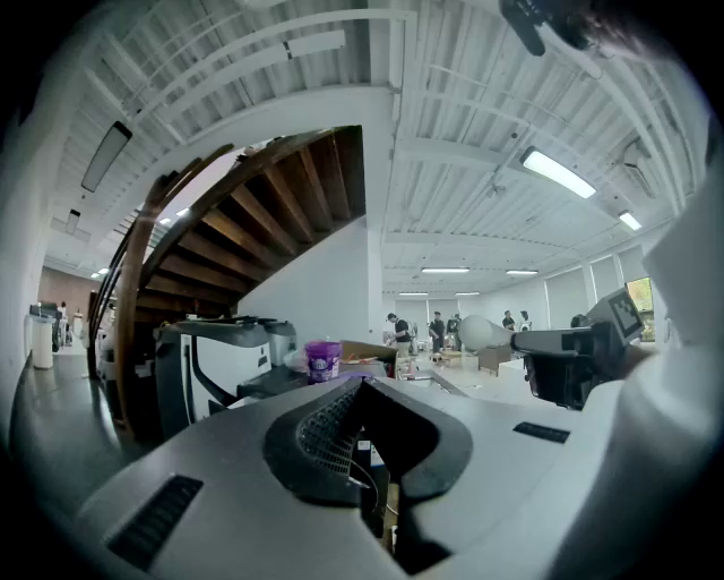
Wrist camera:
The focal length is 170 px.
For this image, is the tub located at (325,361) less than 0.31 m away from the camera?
No

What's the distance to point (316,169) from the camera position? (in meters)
Along the camera's viewing axis, point (316,169) is 1.28 m out.

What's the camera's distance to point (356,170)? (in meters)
Point (356,170) lies at roughly 1.46 m from the camera.

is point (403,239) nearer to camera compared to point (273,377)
No

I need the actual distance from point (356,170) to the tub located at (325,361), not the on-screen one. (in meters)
The distance of point (356,170) from the tub located at (325,361) is about 1.68 m.

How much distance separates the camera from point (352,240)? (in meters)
Relative to the camera, point (352,240) sits at a depth of 2.11 m.

